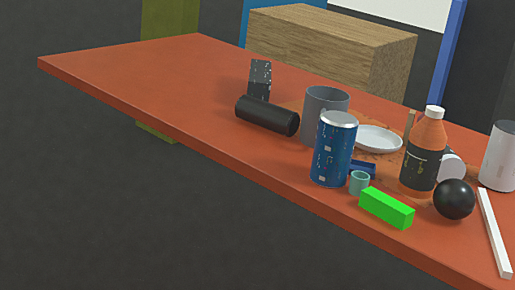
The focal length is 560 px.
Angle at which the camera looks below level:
25 degrees
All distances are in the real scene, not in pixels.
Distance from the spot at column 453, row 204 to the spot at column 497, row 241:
8 cm
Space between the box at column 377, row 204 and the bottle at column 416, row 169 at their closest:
8 cm
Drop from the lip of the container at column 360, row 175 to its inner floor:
3 cm
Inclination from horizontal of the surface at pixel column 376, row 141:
0 degrees
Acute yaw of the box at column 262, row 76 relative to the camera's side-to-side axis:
88 degrees
